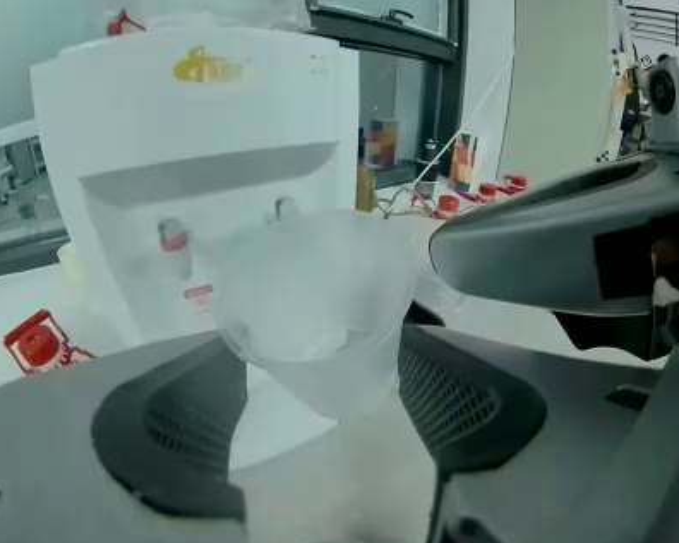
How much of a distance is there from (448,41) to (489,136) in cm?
50.9

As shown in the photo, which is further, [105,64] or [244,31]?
[244,31]

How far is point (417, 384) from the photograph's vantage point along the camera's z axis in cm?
9.4

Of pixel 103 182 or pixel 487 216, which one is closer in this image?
pixel 487 216

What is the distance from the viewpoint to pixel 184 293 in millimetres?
277

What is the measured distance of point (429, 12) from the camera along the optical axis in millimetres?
788

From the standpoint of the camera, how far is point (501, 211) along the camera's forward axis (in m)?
0.081

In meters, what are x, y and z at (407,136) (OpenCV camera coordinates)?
(0.428, -0.806, 1.402)

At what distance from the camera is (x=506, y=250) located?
73 mm

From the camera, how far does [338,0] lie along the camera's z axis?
0.580 meters

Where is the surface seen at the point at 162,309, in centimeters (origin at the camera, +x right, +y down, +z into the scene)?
(-20.0, 5.2, 26.6)

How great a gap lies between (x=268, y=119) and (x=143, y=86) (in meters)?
0.105

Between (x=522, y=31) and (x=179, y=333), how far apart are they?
151.5cm

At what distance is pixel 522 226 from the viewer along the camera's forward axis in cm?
6.7

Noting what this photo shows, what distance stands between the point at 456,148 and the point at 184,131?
1183 millimetres

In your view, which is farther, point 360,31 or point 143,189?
point 360,31

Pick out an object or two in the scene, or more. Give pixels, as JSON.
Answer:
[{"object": "cup", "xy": [307, 302]}]

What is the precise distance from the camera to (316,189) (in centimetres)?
28.9
